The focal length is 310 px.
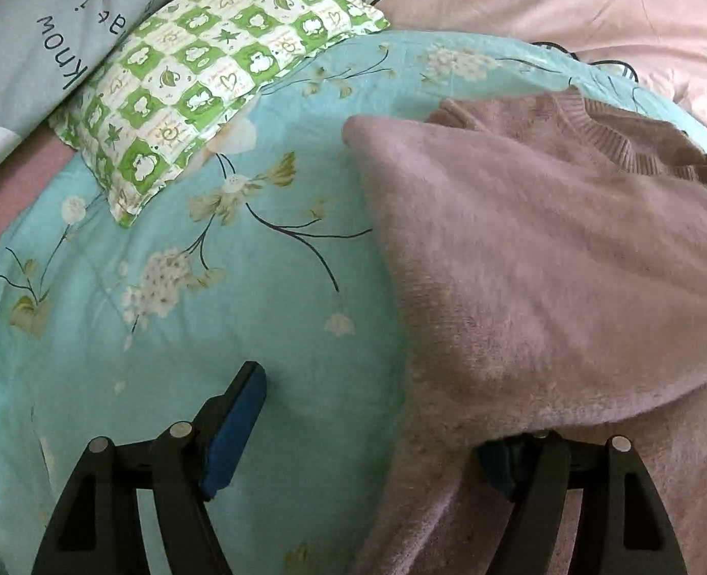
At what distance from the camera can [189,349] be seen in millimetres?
131

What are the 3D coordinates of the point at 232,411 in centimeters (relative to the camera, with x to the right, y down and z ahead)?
(-3.6, 3.7, 8.3)

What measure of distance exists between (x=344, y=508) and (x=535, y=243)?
0.13 m

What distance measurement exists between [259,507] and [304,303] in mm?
88

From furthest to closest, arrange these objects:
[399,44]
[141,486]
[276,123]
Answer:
[399,44] → [276,123] → [141,486]

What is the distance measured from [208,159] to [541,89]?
287mm

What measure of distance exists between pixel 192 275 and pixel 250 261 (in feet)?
0.12

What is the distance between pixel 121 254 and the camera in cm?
17.6

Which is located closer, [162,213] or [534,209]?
[534,209]

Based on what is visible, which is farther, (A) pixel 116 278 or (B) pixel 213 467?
(A) pixel 116 278

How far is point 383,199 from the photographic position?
0.13m

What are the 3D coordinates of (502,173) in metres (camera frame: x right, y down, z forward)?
(0.072, -0.055, 0.134)

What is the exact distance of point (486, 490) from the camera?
80 millimetres

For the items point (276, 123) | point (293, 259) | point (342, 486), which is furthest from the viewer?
point (276, 123)

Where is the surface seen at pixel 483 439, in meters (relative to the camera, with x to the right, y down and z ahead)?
(0.037, 0.043, 0.077)

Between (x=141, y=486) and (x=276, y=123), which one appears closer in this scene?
(x=141, y=486)

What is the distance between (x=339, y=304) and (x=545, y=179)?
4.77 inches

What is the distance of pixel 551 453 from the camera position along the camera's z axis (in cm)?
6.0

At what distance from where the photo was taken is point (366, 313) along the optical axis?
0.431 ft

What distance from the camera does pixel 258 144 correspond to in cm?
21.3

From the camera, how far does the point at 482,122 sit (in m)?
0.17

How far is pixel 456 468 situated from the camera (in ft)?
0.26

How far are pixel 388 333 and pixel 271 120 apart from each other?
196 millimetres
